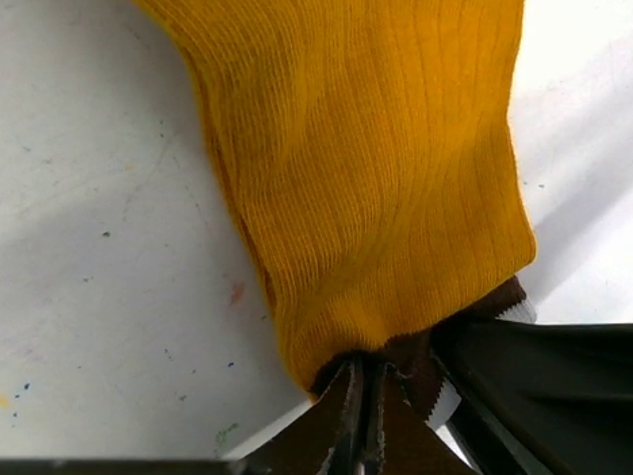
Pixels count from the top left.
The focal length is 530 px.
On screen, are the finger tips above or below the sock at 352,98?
In the image, the finger tips are below the sock at 352,98.
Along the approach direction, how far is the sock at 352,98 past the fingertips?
Around 0.9 inches to go.
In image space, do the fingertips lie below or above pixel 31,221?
In the picture, the fingertips are below pixel 31,221.
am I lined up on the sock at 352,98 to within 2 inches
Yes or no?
No
